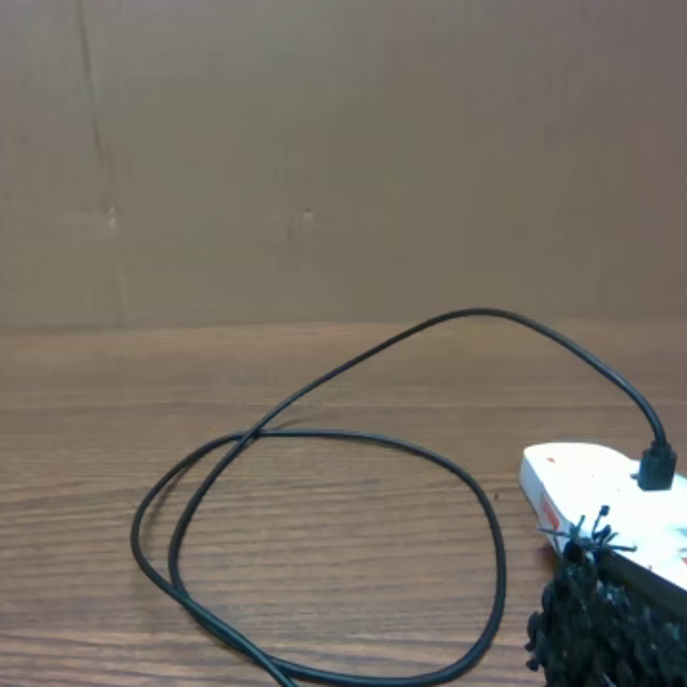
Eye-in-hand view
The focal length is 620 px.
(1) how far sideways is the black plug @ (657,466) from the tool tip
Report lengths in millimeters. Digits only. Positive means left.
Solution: -186
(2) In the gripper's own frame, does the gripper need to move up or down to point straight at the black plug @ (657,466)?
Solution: down
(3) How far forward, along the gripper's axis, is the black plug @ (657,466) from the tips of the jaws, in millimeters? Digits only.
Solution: 166
